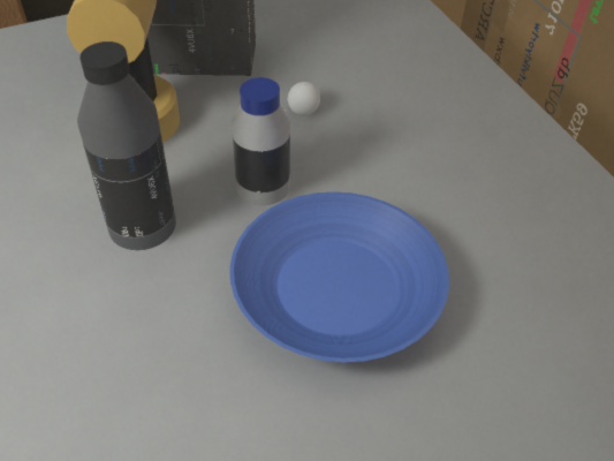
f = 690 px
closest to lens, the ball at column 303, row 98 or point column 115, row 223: Point column 115, row 223
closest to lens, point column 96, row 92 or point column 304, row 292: Point column 96, row 92
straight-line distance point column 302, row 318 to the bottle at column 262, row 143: 14 centimeters
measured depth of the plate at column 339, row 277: 52 centimeters
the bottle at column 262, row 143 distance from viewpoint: 52 centimeters
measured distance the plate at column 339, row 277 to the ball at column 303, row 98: 19 centimeters
